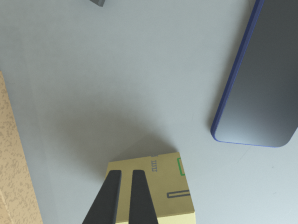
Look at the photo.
[request] How far would my fingertips travel in a straight line to get to the box near 160,187? Reply in plain English.
[reply] The distance from the fingertips to the box near 160,187 is 49 millimetres.
[request] Gripper needs to face the phone. What's the shift across and up/down? Reply in plain English.
[reply] To aim the arm at the phone, jog it 99 millimetres right and 39 millimetres up.
[request] remaining gripper advance to the phone? Reply in plain English.
[reply] Along the tool axis, the phone sits beyond the tool tip by 51 millimetres.
